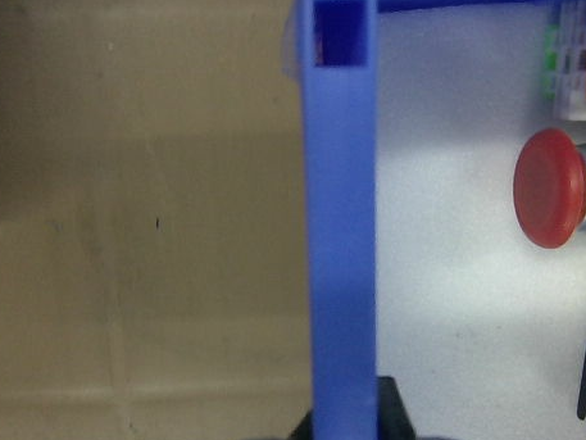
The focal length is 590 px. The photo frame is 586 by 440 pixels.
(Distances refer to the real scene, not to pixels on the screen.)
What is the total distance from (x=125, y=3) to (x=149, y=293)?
0.17 metres

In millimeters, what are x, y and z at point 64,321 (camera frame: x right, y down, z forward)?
(-141, 62, 373)

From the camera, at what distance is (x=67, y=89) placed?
338 millimetres

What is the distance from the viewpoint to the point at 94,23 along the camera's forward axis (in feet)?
1.08

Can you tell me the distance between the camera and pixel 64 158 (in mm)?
347

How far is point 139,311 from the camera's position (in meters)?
0.37

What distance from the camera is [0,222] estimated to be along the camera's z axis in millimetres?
357

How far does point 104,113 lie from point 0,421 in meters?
0.21

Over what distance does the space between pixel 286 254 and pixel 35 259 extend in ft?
0.49

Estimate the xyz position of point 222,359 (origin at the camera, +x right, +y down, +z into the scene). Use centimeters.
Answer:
(-4.5, 8.9, 38.1)

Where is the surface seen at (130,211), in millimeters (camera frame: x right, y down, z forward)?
(-97, -5, 356)

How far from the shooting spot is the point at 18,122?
34.2 centimetres

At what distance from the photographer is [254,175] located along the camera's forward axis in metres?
0.35

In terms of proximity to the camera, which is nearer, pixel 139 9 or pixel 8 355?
pixel 139 9

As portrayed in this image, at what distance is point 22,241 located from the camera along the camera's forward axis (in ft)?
1.18

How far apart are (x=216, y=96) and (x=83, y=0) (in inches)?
3.44

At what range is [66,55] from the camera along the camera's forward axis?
1.092ft

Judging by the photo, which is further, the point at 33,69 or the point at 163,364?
the point at 163,364

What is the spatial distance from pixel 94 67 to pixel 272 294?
169mm

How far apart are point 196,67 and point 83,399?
22.2 centimetres
